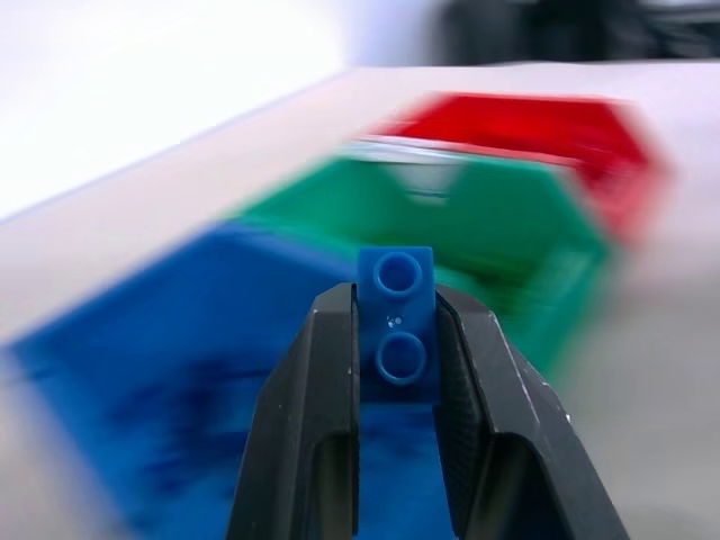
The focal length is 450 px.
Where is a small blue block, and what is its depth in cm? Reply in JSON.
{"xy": [396, 276], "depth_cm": 8.7}
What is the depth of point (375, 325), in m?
0.083
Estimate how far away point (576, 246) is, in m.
0.243
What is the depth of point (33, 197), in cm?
52.2
